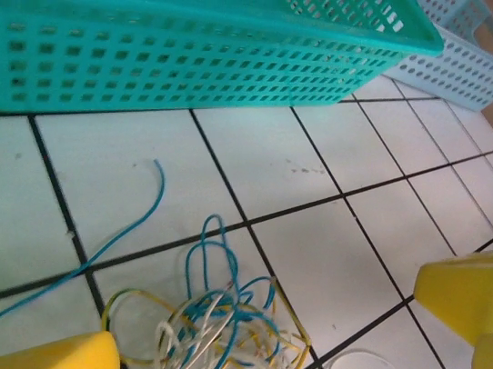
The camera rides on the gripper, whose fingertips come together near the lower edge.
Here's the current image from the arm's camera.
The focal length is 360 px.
Looking at this photo, what's the depth of the teal basket at (77,54)?
a: 16.7 cm
b: 8.8 cm
c: 2.4 cm
d: 4.6 cm
Answer: a
Left or right of the gripper: the teal basket at (77,54)?
a: left
b: right
Answer: a
Check the wrist cam and decide if the hand goes up or down to aim at the teal basket at (77,54).
a: down
b: up
Answer: b
